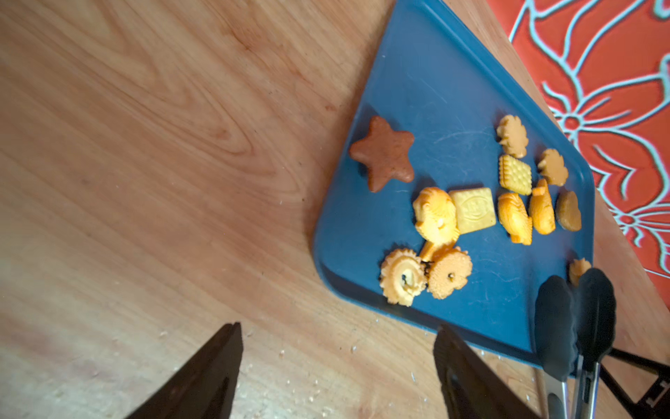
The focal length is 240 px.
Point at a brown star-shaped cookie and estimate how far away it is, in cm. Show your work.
Position in the image: (382, 150)
Endpoints: (369, 125), (402, 181)
Size in the image = sqrt((402 - 369)**2 + (181 - 125)**2) = 65 px
Real size ~ 4.6 cm
Depth = focal length * real size / size in the image = 240 * 4.6 / 65 = 17.0 cm
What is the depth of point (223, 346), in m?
0.09
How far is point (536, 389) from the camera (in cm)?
25.2
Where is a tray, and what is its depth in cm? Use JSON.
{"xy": [440, 89], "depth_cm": 22.9}
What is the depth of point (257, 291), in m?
0.14
